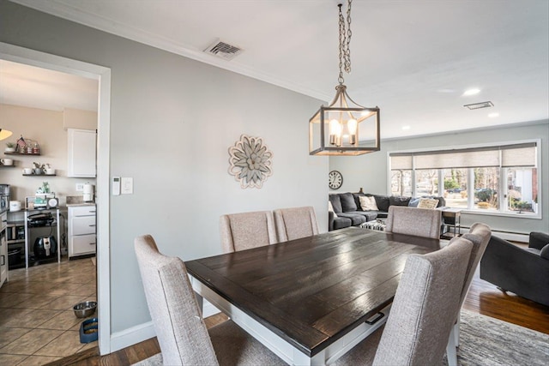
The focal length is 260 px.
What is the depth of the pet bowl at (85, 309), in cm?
243.1
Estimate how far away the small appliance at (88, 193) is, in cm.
442.6
